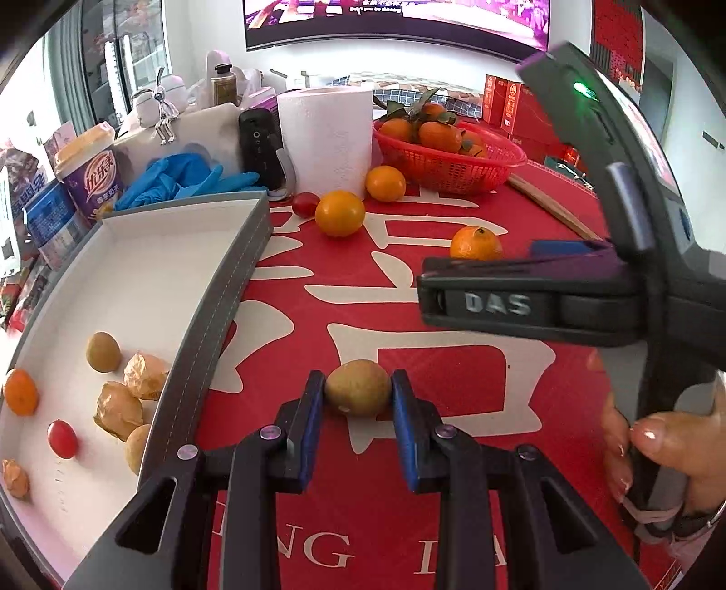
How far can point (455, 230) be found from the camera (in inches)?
8.21

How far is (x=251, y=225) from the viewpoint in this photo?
165 millimetres

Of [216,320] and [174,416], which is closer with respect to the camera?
[174,416]

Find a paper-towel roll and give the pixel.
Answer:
[325, 139]

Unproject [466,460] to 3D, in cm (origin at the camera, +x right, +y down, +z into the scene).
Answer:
(3.0, 4.1, 6.4)

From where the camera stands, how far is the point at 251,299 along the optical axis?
0.544ft

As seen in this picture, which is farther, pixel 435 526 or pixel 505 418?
pixel 505 418

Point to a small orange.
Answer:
(21,391)

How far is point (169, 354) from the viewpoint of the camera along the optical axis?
137 mm

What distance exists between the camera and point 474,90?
1187 millimetres

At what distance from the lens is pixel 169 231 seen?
0.208 metres

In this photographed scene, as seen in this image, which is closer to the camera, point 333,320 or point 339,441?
point 339,441

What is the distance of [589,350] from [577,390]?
0.037 metres

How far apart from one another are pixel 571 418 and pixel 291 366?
0.513ft

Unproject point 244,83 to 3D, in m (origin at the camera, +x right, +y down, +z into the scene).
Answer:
(-0.114, -0.232, 0.198)

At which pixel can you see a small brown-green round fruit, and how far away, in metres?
(359, 387), 0.105 metres

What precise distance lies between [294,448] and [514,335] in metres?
0.079

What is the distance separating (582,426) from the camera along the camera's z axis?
0.348ft

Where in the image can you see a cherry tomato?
(62, 438)

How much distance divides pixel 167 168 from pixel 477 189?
0.304m

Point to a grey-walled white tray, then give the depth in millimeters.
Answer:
(236, 277), 154 millimeters

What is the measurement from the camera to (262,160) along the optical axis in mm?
225

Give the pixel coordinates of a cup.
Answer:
[89,173]
